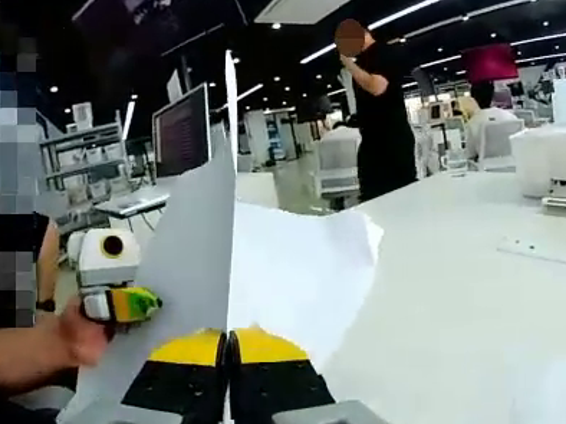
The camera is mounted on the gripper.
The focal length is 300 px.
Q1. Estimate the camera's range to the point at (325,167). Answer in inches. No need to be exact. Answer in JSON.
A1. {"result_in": 112}

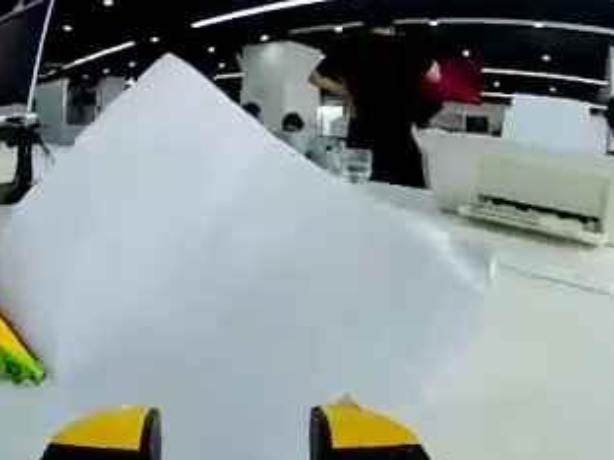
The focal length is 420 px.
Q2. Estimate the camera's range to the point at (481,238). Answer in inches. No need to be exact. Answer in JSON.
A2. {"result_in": 21}

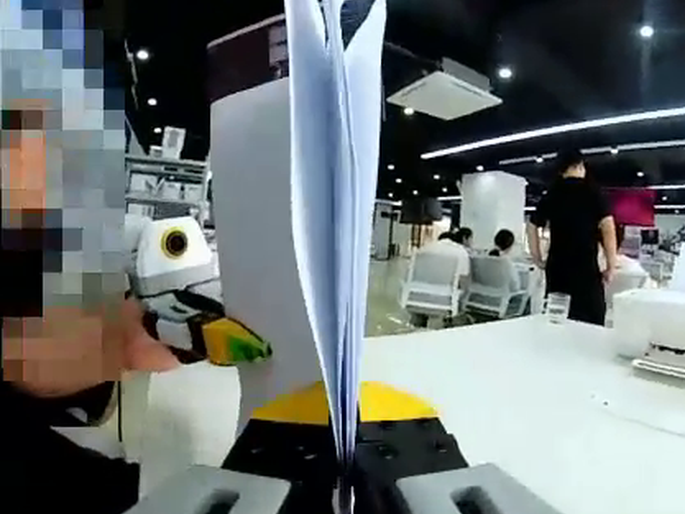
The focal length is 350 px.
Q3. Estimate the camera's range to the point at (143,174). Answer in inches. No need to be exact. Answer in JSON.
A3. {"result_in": 170}

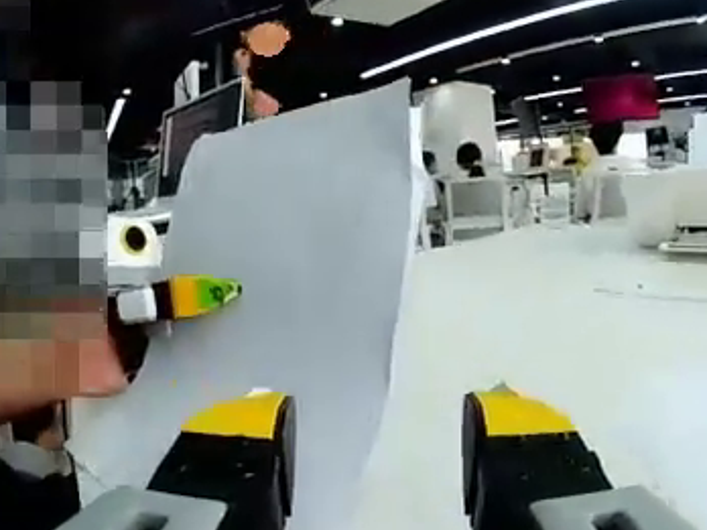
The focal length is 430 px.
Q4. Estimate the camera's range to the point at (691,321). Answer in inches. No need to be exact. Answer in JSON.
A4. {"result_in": 13}

